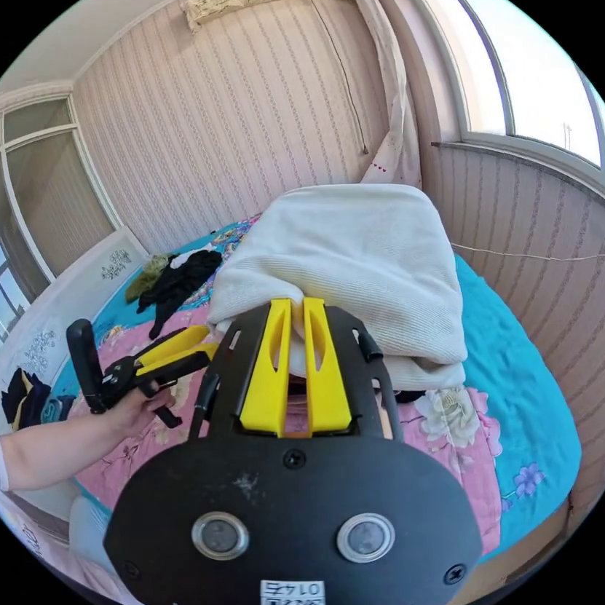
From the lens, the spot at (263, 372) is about 7 cm away.
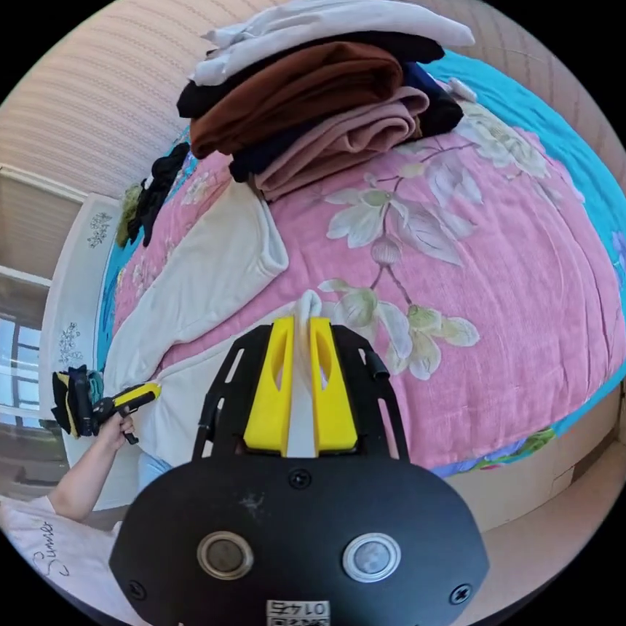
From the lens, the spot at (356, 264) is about 20 cm away.
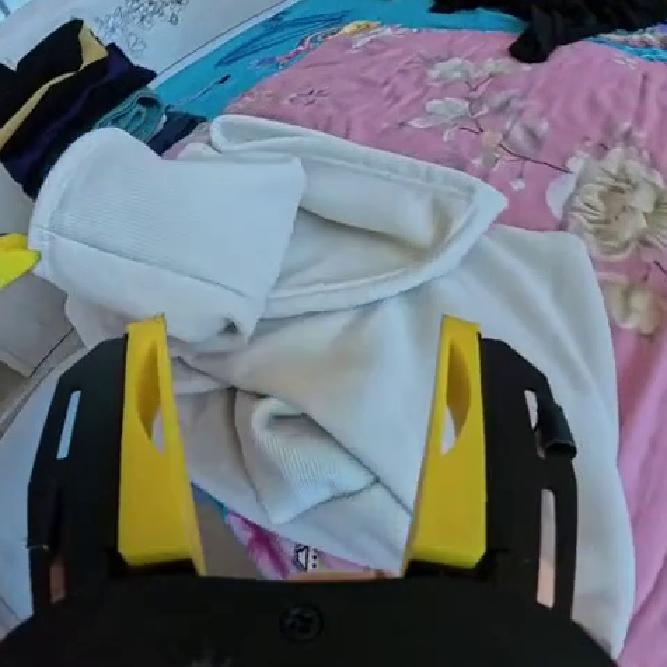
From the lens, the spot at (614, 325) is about 25 cm away.
